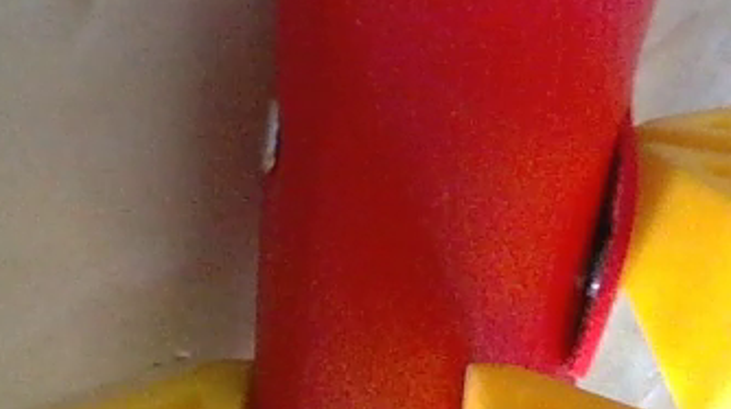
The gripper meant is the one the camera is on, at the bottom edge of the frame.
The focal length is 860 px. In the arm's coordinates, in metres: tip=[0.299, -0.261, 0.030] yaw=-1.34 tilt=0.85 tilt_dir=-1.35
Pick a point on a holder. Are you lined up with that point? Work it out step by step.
Holder: at (438, 193)
Spot straight below the gripper: (364, 404)
Error right in the picture ≈ 0.003 m
Error up in the picture ≈ 0.029 m
Picture right, in the arm's axes = (cos(yaw), sin(yaw)) = (cos(-1.34), sin(-1.34)) = (0.229, -0.973)
Picture up, in the arm's axes = (-sin(yaw), cos(yaw)) = (0.973, 0.229)
Move = error right · picture right + error up · picture up = 0.003 · (0.229, -0.973) + 0.029 · (0.973, 0.229) = (0.029, 0.004) m
Goal = tip + move = (0.299, -0.261) + (0.029, 0.004) = (0.328, -0.257) m
Length of the move = √(0.029² + 0.004²) = 0.029 m
Lined up (within 0.02 m)? 0.029 ≥ 0.02, so no
